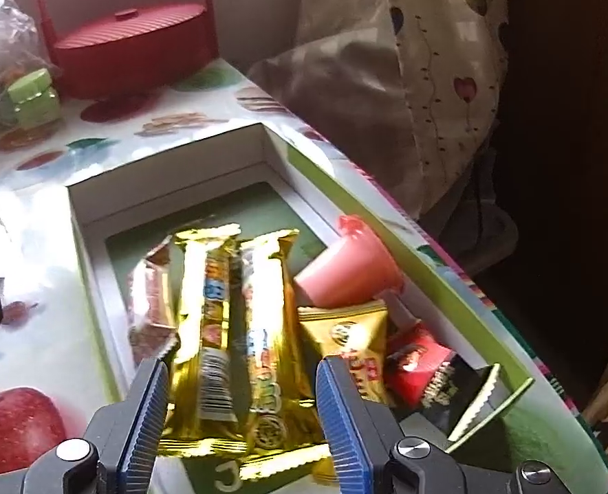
Between the surface at (100, 238) and the surface at (248, 448), the one closer to the camera is the surface at (248, 448).
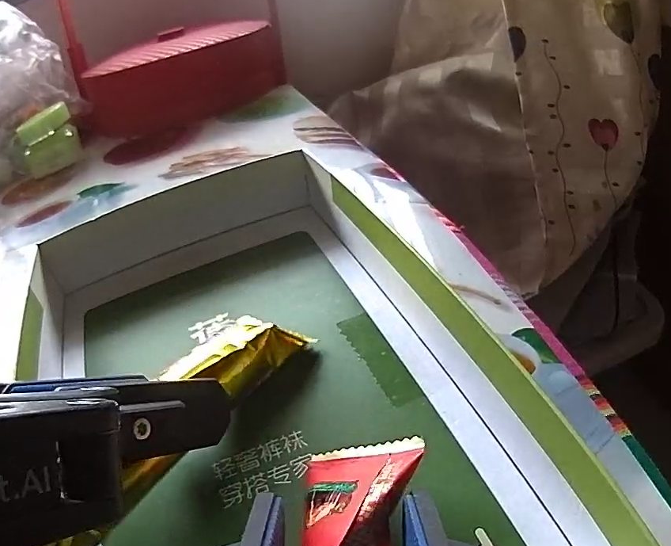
Between the surface at (450, 387) and the surface at (492, 316), the one closer to the camera is the surface at (450, 387).
